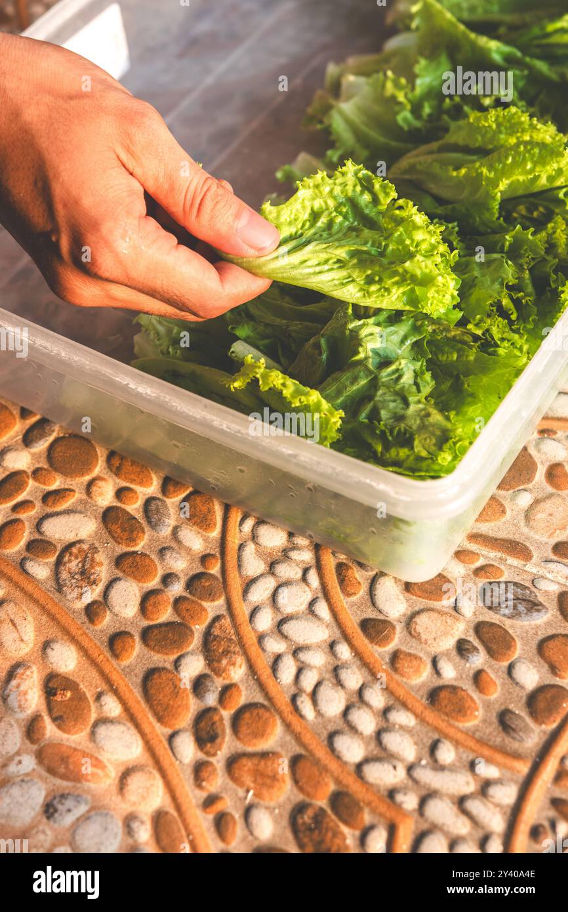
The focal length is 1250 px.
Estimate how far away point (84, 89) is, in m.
0.536
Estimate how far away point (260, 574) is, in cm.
58.0
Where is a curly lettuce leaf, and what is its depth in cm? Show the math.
Position in the image: (358, 245)
Edges: (262, 212), (455, 278)
Apparent span = sqrt((455 - 262)**2 + (278 - 212)**2) = 204 px
True span ~ 9.5 cm
Depth = focal length * true span / apparent span = 1250 * 9.5 / 204 = 58.2 cm
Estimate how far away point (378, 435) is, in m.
0.565
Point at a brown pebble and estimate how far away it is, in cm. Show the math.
Position in the image: (73, 764)
Edges: (37, 752), (112, 776)
Apparent span = sqrt((112 - 37)**2 + (776 - 752)**2) = 79 px
True span ~ 3.3 cm
Depth = focal length * true span / apparent span = 1250 * 3.3 / 79 = 52.2 cm
